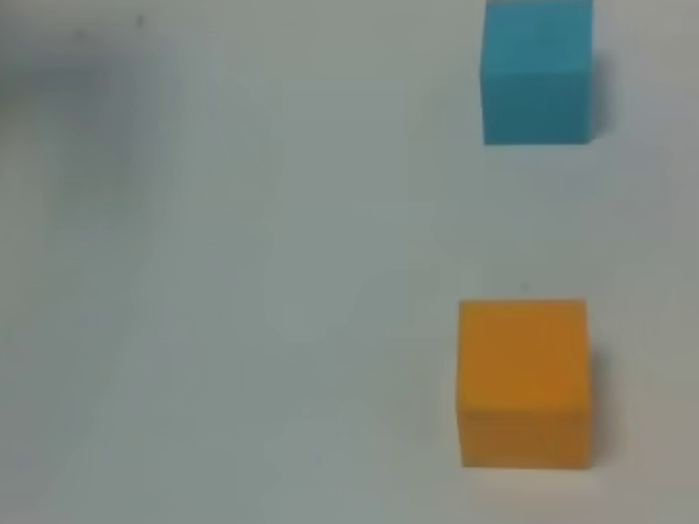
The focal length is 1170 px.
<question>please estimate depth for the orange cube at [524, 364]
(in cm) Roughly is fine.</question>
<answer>approx. 36 cm</answer>
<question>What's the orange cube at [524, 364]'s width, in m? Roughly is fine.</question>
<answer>approx. 0.04 m</answer>
